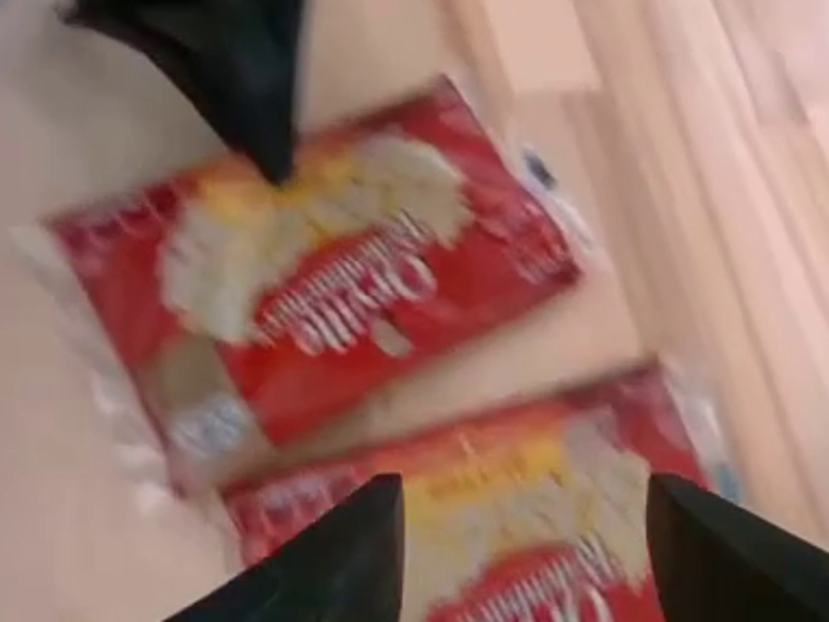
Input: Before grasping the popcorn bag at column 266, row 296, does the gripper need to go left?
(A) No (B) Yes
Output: (B) Yes
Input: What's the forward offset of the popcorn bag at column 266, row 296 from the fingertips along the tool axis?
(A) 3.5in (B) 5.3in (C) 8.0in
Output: (B) 5.3in
